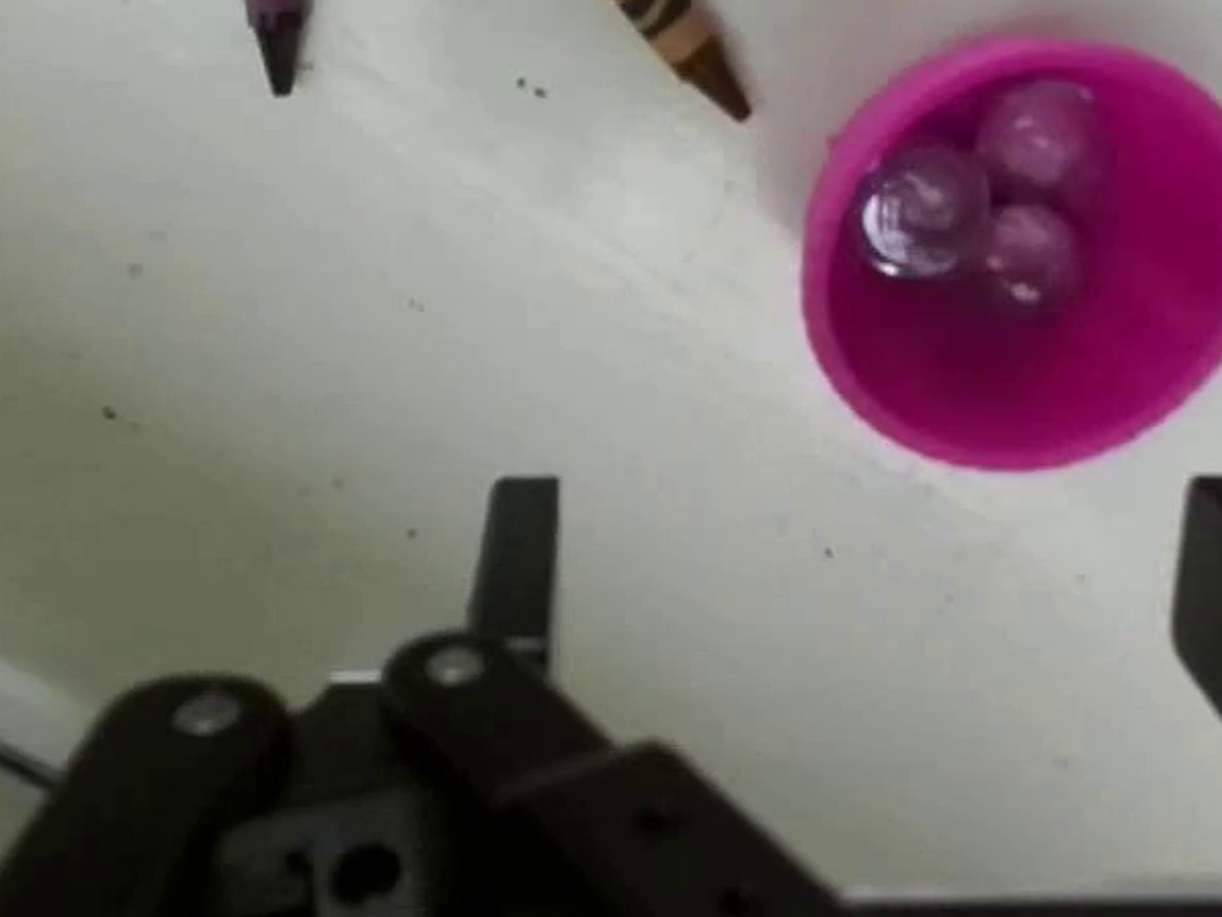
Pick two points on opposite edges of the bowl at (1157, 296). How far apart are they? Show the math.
True size ~ 5.6 cm
Opposite edges: (1021, 471), (1048, 39)
Size in the image = sqrt((1048 - 1021)**2 + (471 - 39)**2) = 433 px
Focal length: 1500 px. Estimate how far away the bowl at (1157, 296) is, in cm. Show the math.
Distance = focal length * true size / size in the image = 1500 * 5.6 / 433 = 19.4 cm
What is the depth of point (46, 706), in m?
0.268
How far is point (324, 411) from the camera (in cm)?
24.1
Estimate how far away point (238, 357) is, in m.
0.238
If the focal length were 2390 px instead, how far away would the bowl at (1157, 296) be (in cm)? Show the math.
Distance = focal length * true size / size in the image = 2390 * 5.6 / 433 = 30.9 cm
